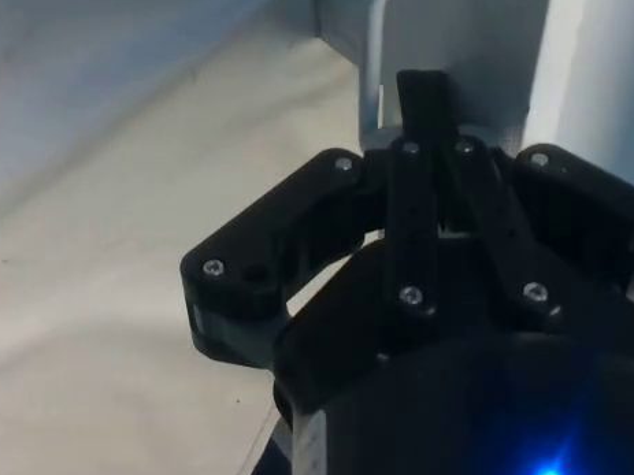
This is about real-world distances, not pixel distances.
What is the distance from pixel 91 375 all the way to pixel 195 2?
11.83 inches

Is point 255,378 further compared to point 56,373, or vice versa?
point 255,378

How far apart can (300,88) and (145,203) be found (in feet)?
0.446

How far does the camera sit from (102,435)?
687 mm

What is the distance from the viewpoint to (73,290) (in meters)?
0.575

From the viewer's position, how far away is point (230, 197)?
0.615 metres

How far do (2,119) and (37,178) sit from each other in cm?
4.8

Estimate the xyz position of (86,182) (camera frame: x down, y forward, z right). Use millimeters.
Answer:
(-35, 528, -146)

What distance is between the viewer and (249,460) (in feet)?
2.812

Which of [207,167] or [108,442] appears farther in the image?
[108,442]

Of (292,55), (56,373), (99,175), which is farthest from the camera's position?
(56,373)

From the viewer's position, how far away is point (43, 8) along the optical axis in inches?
17.49

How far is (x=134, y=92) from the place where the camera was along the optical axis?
0.509 meters

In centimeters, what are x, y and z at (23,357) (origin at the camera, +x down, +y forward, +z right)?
(8.4, 58.4, -20.5)

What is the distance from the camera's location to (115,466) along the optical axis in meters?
0.722

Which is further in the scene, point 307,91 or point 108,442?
point 108,442

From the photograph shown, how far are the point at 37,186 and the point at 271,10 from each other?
18.4 centimetres

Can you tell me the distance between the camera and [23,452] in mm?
640

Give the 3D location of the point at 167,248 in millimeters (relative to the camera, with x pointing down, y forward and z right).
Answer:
(8, 608, -109)

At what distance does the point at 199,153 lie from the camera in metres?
0.571

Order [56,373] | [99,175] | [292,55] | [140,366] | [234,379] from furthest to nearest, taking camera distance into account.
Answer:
[234,379] → [140,366] → [56,373] → [292,55] → [99,175]

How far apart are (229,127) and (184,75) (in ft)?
0.198

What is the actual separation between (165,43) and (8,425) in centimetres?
30.8
